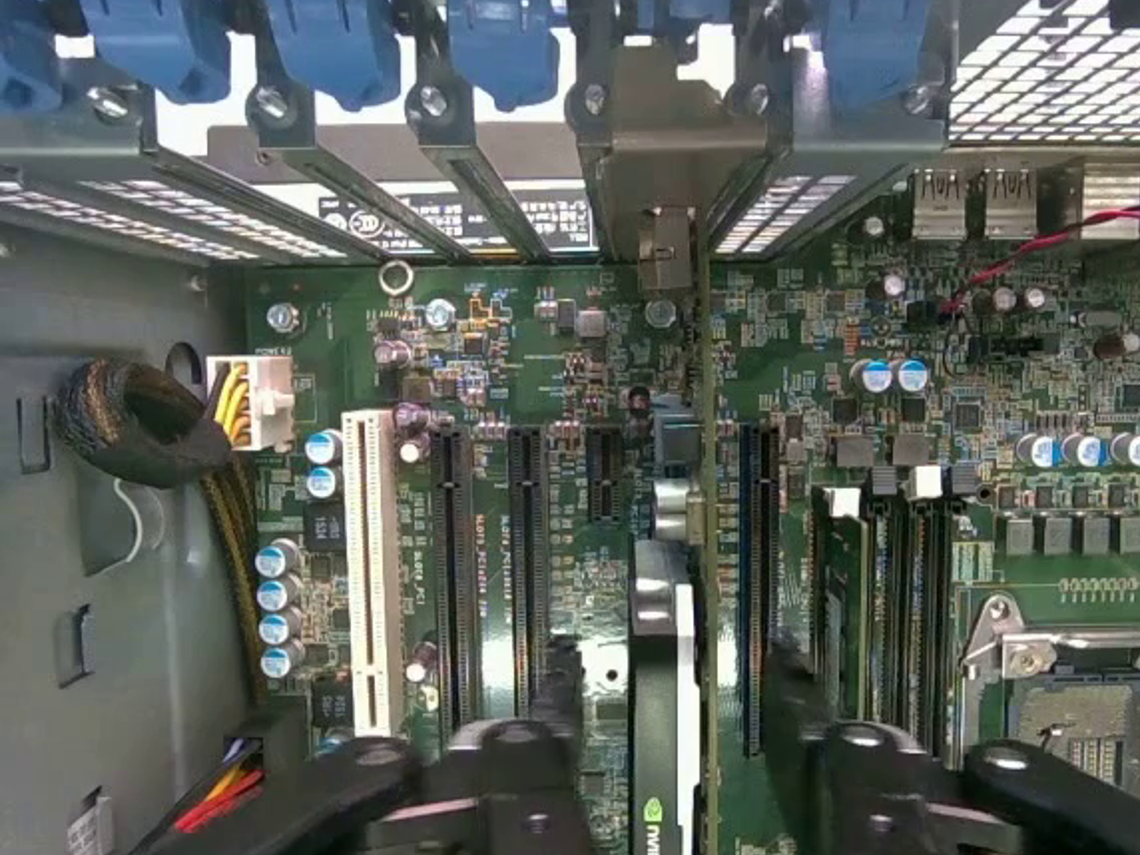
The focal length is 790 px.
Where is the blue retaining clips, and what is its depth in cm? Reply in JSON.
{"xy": [319, 20], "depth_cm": 8.4}
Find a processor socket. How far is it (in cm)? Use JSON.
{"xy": [1097, 708], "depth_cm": 21.7}
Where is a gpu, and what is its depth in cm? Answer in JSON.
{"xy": [666, 738], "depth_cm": 14.1}
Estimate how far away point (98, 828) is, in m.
0.159
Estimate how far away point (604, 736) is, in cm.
21.7
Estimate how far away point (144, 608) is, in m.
0.175
